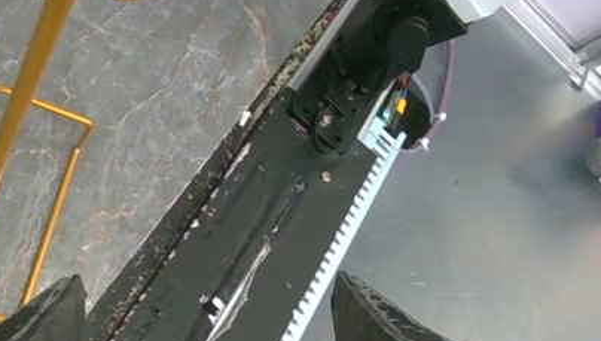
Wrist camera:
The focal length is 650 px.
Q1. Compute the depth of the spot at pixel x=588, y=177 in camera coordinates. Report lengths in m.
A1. 0.816

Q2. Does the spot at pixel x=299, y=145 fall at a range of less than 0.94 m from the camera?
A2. yes

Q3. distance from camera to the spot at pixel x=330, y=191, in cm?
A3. 59.4

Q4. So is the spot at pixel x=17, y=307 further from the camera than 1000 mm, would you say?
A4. no

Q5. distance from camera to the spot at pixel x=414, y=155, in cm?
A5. 66.9

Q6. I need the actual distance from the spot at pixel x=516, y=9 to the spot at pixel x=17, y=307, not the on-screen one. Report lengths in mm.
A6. 689

